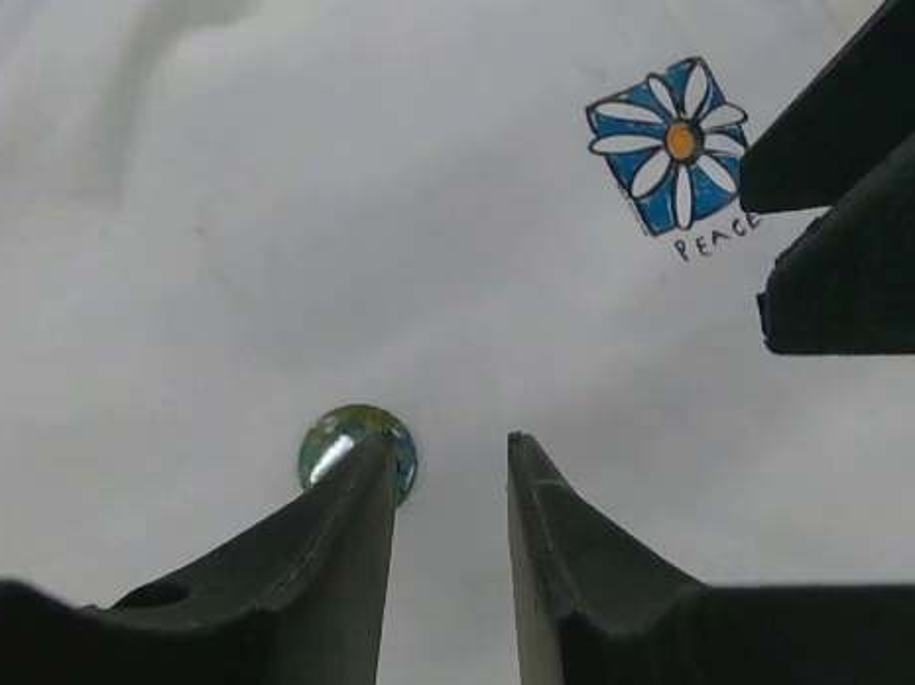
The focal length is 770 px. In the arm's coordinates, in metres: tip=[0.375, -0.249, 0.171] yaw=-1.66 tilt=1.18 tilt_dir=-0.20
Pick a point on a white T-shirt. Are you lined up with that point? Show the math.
White T-shirt: at (203, 180)
Going straight down, the gripper lands at: (369, 518)
Error right in the picture ~ -0.069 m
Error up in the picture ~ 0.126 m
Picture right, in the arm's axes = (cos(yaw), sin(yaw)) = (cos(-1.66), sin(-1.66)) = (-0.089, -0.996)
Picture up, in the arm's axes = (-sin(yaw), cos(yaw)) = (0.996, -0.089)
Move = error right * picture right + error up * picture up = -0.069 * (-0.089, -0.996) + 0.126 * (0.996, -0.089) = (0.132, 0.058) m
Goal = tip + move = (0.375, -0.249) + (0.132, 0.058) = (0.507, -0.191) m
Length of the move = sqrt(0.132**2 + 0.058**2) = 0.144 m
Lined up (within 0.02 m)? 0.144 >= 0.02, so no
